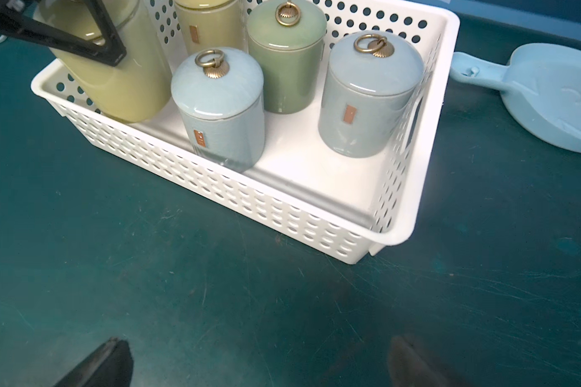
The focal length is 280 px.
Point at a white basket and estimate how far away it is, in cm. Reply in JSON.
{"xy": [339, 202], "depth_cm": 28.8}
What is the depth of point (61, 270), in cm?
26.4
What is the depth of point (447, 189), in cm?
29.1
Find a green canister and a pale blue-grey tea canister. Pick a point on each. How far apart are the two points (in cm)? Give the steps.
Green canister: pixel (286, 25), depth ≈ 27.1 cm
Pale blue-grey tea canister: pixel (376, 69), depth ≈ 24.1 cm
Gap in the image plane ≈ 9.0 cm
Depth gap = 27.1 - 24.1 = 3.0 cm
Straight-line distance = sqrt(gap in the image plane^2 + depth gap^2) = sqrt(9.0^2 + 3.0^2) = 9.5 cm
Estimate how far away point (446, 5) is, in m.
0.427
